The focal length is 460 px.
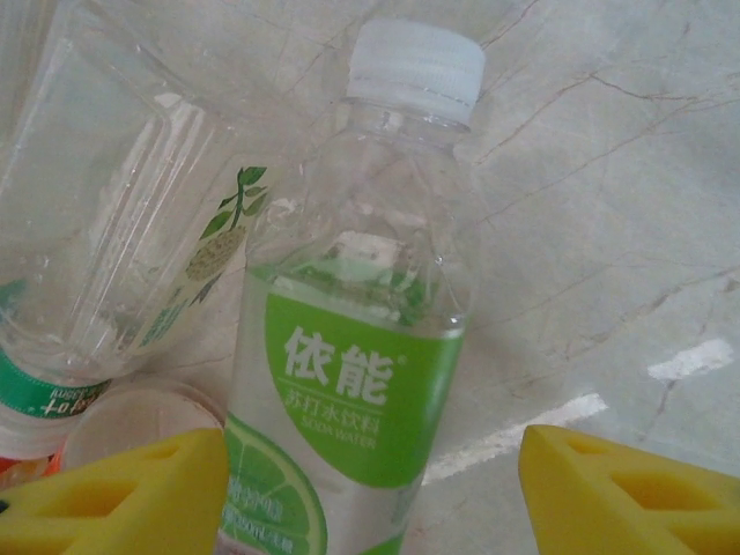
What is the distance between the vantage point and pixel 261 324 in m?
0.11

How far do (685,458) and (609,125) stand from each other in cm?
10.3

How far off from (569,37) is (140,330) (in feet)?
0.52

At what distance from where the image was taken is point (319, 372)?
10.4cm

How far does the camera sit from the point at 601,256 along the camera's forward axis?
0.13 m

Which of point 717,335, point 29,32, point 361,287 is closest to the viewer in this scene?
point 361,287

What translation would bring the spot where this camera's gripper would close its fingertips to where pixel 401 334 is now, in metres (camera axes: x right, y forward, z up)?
(0.007, 0.007, 0.023)

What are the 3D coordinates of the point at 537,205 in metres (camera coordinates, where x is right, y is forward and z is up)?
(0.052, 0.137, 0.022)

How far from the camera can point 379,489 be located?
10.9cm

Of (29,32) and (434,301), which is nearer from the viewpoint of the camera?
(434,301)

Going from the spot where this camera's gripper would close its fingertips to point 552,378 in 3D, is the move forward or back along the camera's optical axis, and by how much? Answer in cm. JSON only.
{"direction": "forward", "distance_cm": 5.3}

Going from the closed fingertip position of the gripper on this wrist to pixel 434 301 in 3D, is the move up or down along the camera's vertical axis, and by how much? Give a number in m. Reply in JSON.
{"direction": "up", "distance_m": 0.030}

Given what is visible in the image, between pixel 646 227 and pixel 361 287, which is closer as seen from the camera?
pixel 361 287

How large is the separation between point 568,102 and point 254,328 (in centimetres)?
10.7

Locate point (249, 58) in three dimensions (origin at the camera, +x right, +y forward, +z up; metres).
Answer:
(-0.039, 0.155, 0.076)

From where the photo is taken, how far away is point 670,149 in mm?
124

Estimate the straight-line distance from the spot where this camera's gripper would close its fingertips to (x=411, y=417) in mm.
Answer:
16

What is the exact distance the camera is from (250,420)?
0.11 meters

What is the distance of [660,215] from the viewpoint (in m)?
0.13

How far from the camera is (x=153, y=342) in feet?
0.53

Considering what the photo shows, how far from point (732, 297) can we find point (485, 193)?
0.07 meters

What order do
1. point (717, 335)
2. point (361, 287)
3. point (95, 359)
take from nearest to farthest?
point (361, 287) < point (717, 335) < point (95, 359)

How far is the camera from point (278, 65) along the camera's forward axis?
152mm

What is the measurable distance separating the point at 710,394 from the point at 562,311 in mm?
48

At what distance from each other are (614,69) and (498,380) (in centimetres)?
9.8

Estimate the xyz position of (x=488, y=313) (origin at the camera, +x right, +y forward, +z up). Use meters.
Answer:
(0.040, 0.148, -0.011)

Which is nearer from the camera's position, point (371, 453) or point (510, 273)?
point (371, 453)
